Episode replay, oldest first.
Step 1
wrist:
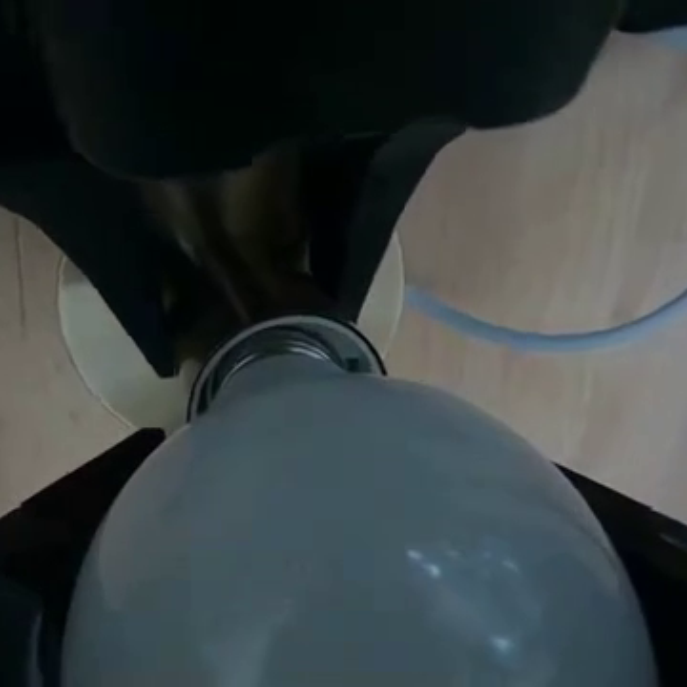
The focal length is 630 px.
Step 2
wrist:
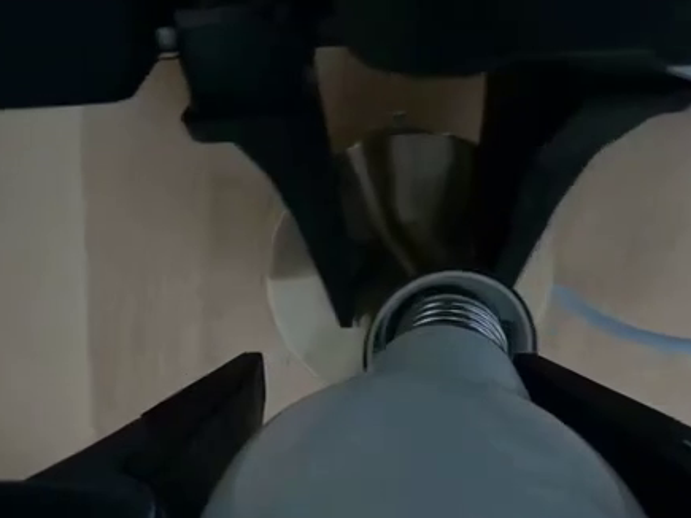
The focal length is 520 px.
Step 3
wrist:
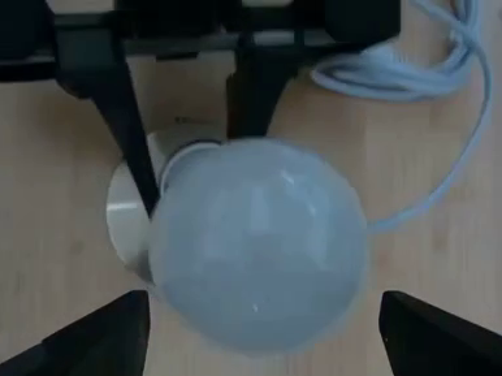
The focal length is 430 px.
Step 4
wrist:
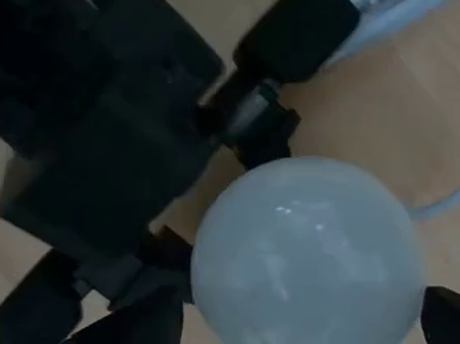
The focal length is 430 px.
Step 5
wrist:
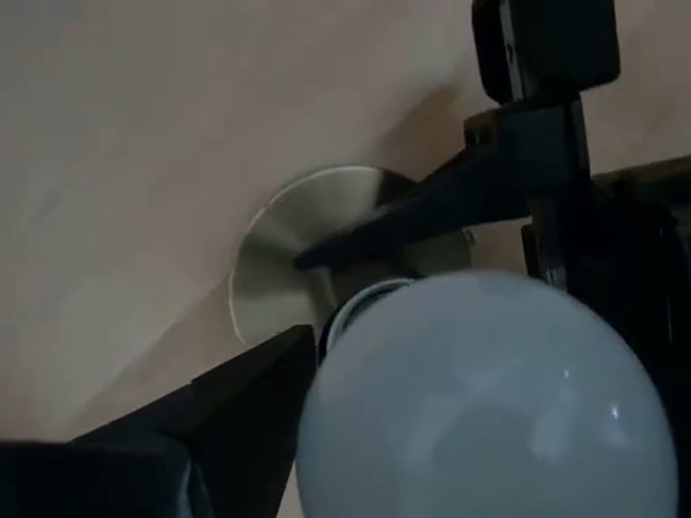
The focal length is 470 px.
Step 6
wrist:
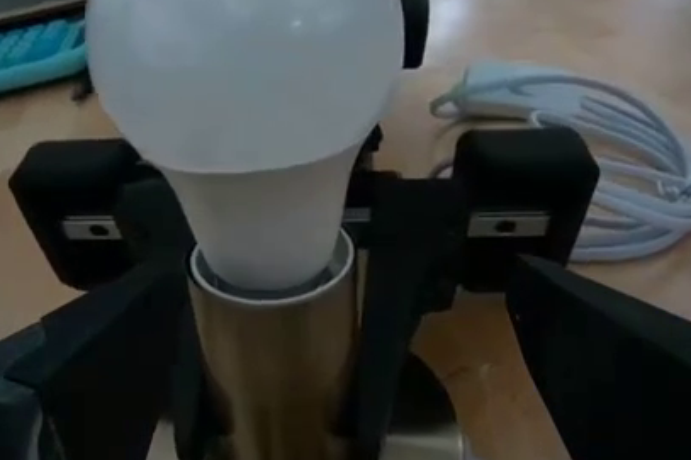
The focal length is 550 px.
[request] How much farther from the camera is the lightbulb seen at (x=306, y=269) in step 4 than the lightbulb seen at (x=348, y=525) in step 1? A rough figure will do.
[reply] 4 cm
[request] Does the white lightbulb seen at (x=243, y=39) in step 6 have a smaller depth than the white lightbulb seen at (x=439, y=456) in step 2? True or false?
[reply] false
